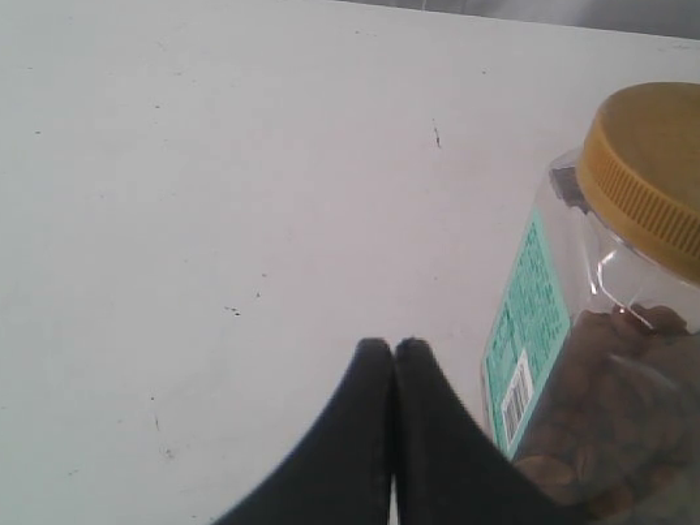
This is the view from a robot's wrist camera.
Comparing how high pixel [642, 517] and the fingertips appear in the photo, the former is lower.
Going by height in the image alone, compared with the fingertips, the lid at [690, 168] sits higher.
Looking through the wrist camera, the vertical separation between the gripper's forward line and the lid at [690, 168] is 2 cm up.
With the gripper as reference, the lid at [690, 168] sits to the right.
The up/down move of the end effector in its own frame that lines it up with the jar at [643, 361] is 3 cm down.
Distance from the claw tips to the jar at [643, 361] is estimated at 10 cm.
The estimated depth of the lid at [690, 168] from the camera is 18 cm.
